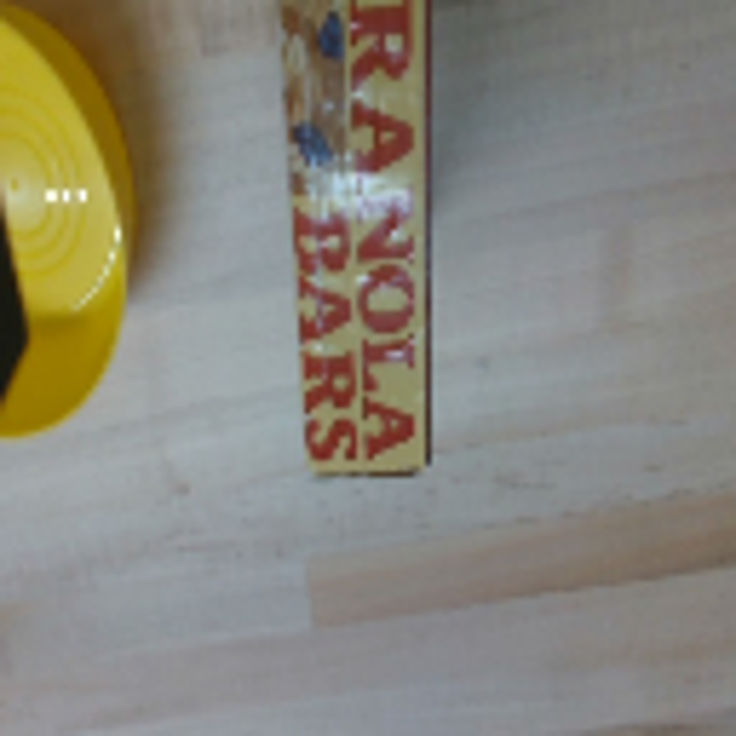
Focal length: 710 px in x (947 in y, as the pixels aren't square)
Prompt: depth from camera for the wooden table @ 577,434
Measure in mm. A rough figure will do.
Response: 343 mm

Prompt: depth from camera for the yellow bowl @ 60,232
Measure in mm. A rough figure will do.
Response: 309 mm

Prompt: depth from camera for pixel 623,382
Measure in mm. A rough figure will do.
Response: 333 mm

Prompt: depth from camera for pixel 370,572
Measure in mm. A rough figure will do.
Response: 374 mm

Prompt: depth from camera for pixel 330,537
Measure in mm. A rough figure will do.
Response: 367 mm

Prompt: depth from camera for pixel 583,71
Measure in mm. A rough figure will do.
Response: 287 mm

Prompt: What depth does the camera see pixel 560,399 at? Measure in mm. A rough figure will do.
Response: 336 mm

